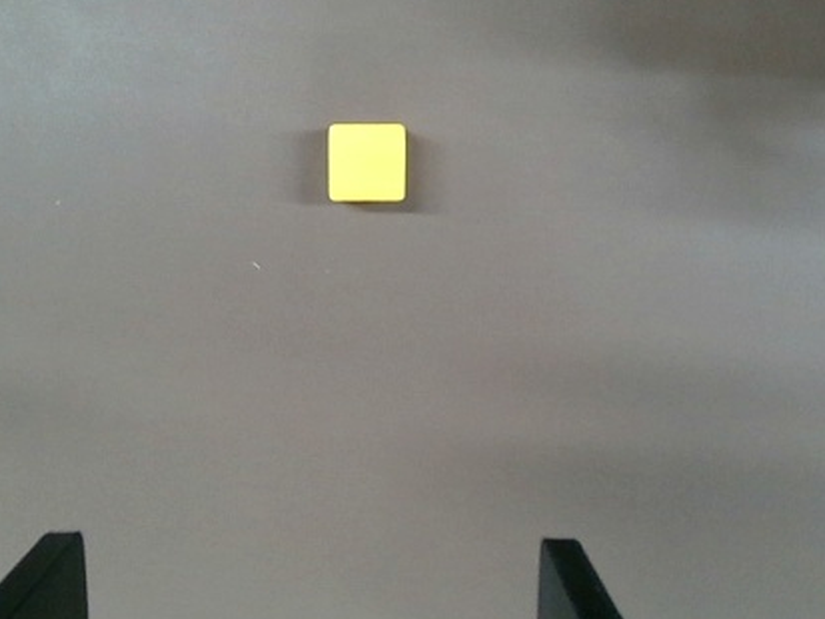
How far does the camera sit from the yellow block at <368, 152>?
Roughly 0.505m from the viewpoint.
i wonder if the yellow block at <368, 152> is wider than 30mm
yes
